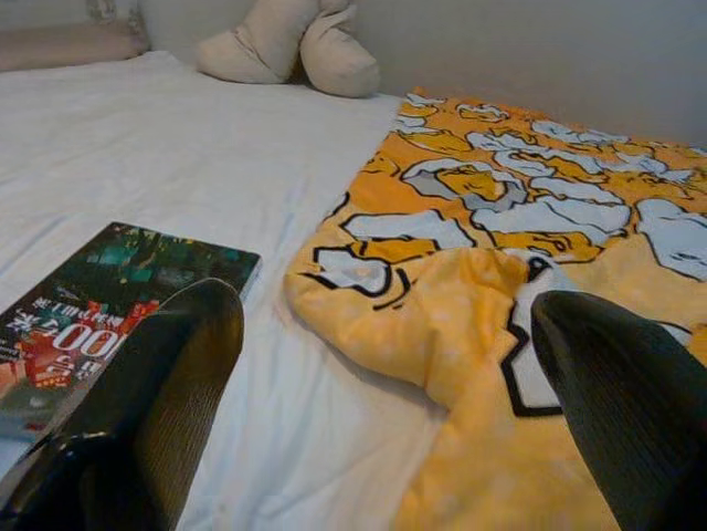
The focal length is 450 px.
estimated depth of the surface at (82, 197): 19.0 inches
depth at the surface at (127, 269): 14.8 inches
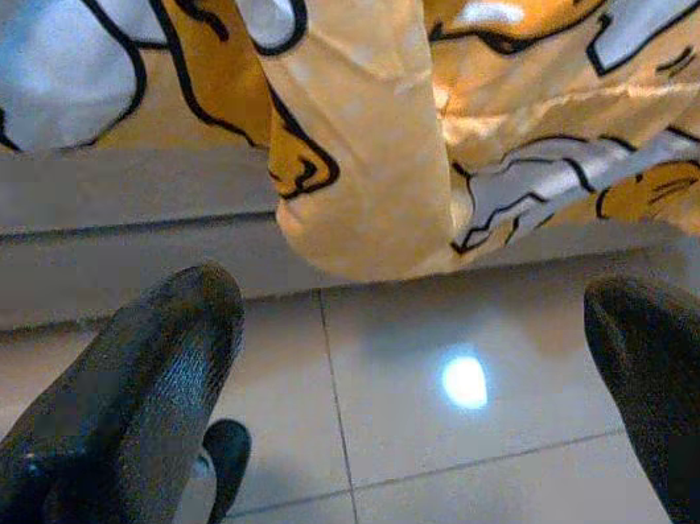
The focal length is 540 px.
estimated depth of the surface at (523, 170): 16.3 inches
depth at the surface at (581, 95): 13.7 inches
